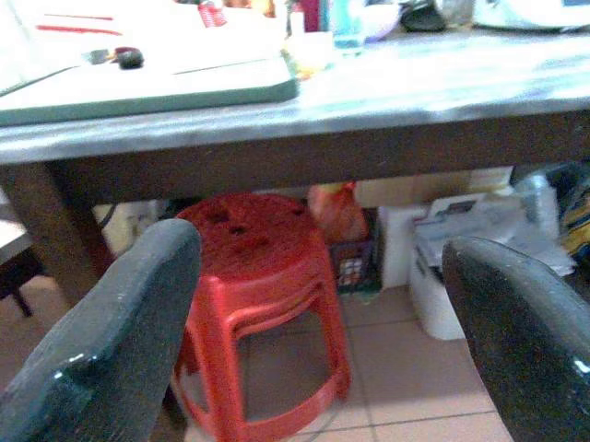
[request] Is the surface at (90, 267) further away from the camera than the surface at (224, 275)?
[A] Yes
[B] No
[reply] [B] No
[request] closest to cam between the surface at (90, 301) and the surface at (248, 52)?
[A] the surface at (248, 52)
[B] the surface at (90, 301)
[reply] [B] the surface at (90, 301)
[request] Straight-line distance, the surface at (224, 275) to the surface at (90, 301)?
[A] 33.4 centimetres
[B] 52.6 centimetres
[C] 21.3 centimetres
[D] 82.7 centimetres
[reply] [B] 52.6 centimetres
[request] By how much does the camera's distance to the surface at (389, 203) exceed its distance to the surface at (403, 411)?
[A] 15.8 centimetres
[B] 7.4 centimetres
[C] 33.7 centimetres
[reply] [A] 15.8 centimetres
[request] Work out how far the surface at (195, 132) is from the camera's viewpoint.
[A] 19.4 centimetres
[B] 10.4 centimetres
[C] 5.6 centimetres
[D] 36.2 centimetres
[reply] [D] 36.2 centimetres
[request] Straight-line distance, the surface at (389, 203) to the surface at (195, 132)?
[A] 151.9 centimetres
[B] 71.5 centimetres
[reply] [B] 71.5 centimetres
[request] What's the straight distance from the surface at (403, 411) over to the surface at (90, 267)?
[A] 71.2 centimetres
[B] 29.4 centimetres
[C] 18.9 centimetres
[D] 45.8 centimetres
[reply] [A] 71.2 centimetres
